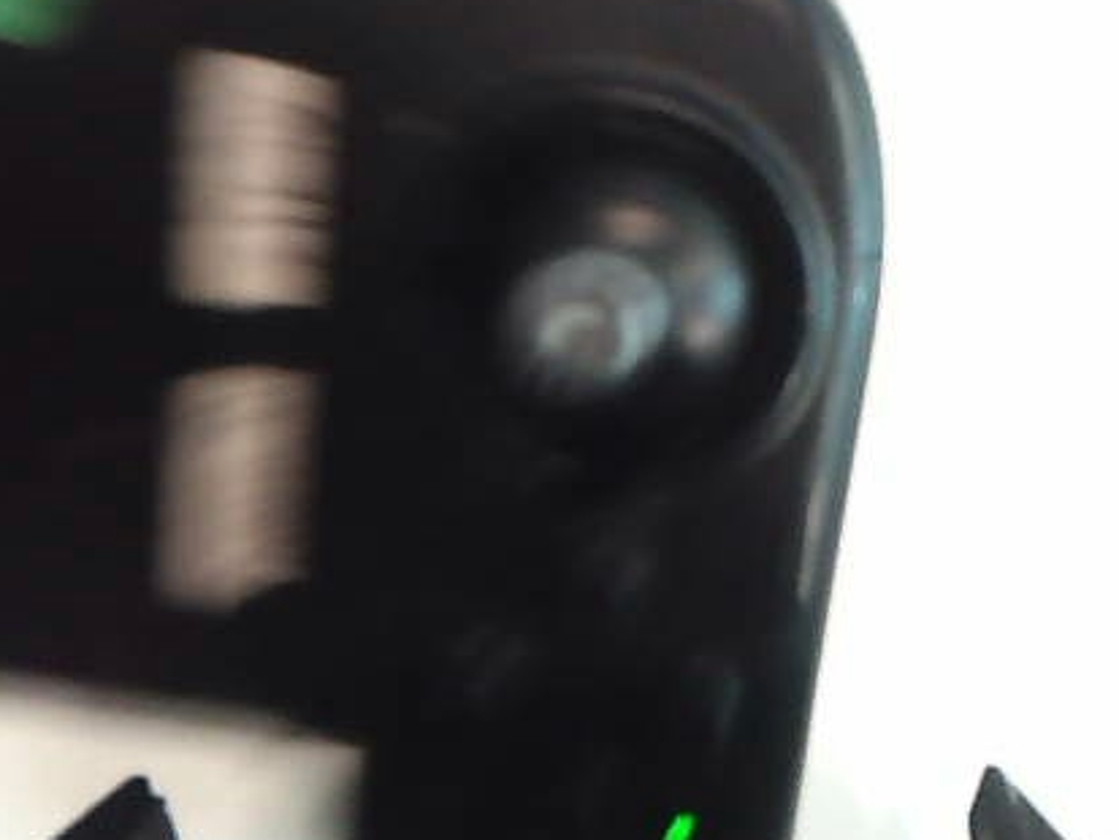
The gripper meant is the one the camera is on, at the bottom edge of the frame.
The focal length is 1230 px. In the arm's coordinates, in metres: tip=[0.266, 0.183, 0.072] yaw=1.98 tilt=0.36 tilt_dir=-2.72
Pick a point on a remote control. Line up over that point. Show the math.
Remote control: pixel (359, 383)
Going straight down, the gripper lands at: (589, 784)
Offset right in the image ≈ -0.018 m
Offset up in the image ≈ 0.033 m
Image right, in the arm's axes = (cos(yaw), sin(yaw)) = (cos(1.98), sin(1.98)) = (-0.398, 0.917)
Image up, in the arm's axes = (-sin(yaw), cos(yaw)) = (-0.917, -0.398)
Move = offset right · image right + offset up · image up = -0.018 · (-0.398, 0.917) + 0.033 · (-0.917, -0.398) = (-0.023, -0.030) m
Target = tip + move = (0.266, 0.183) + (-0.023, -0.030) = (0.243, 0.153) m
Distance to move = √((-0.023)² + (-0.030)²) = 0.038 m
Lined up before the move (within 0.02 m)? 0.038 ≥ 0.02, so no
